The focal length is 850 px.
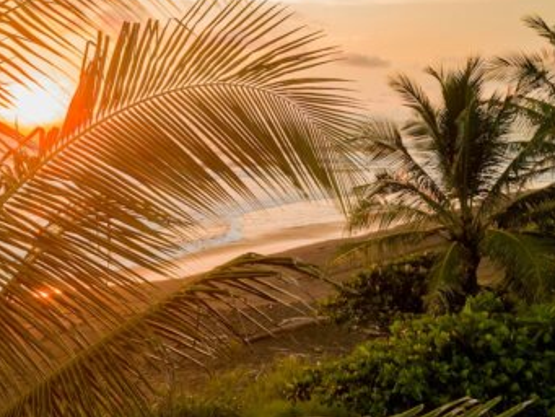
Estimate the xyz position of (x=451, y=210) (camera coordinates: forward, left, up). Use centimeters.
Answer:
(1401, -284, -3)

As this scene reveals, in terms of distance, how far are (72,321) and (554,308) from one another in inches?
220

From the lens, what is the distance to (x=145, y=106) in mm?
3600

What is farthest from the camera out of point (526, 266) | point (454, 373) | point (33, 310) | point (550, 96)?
point (550, 96)

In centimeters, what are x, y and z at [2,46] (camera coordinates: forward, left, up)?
(271, 90, 53)

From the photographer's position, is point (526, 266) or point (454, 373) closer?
point (454, 373)

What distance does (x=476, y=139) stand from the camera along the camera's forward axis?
1375 cm

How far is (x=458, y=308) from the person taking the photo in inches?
543

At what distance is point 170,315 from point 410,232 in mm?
11027

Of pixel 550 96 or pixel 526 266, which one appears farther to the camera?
pixel 550 96

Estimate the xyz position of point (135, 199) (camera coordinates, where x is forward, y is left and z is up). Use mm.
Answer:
(3431, 576, 38)

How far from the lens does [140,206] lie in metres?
3.38

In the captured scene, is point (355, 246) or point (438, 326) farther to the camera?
point (355, 246)

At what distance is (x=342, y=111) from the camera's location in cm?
372

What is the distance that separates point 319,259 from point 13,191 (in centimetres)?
1589

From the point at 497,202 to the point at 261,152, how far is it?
35.5 ft

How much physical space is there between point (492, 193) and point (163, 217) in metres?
11.0

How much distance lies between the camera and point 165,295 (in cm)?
369

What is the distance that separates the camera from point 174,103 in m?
3.61

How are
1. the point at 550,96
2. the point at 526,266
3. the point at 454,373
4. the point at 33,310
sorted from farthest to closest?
1. the point at 550,96
2. the point at 526,266
3. the point at 454,373
4. the point at 33,310

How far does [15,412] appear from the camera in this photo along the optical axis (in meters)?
3.58

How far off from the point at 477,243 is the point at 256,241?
9239mm

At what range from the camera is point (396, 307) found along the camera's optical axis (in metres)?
13.4
